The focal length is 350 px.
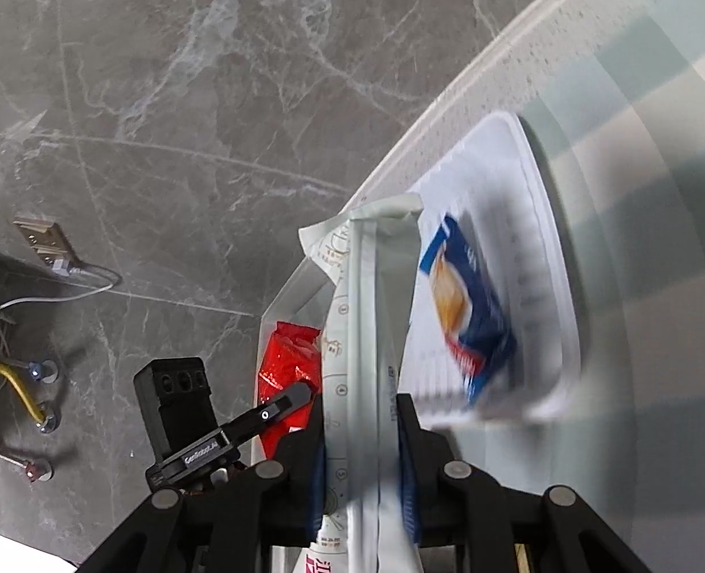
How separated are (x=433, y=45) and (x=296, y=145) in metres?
0.147

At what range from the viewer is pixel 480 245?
0.813 ft

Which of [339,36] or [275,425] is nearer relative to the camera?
[339,36]

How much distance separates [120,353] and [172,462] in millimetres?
494

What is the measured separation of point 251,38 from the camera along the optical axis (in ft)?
0.599

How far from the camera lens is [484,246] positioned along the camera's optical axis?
244 millimetres

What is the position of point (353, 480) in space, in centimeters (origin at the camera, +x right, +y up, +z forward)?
(0.0, -5.4, 8.6)

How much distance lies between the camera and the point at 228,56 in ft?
0.638

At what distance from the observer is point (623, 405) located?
0.404 feet

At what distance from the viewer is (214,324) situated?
698mm

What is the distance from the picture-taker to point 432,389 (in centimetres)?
26.7

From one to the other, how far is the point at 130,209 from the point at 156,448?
0.282m

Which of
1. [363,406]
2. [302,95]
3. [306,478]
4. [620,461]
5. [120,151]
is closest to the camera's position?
[306,478]

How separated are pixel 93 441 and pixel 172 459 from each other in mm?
496

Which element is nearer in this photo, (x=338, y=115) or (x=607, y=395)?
(x=607, y=395)

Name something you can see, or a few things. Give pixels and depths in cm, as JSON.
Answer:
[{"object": "white snack pouch", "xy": [370, 375], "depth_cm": 9.8}, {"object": "red bag", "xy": [285, 364], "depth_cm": 24.9}, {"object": "blue packet", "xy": [467, 308], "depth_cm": 20.3}, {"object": "tray", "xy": [529, 240], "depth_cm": 20.3}]

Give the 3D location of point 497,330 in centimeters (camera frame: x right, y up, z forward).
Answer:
(8.2, -2.4, 18.3)

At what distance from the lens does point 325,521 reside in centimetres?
8.5
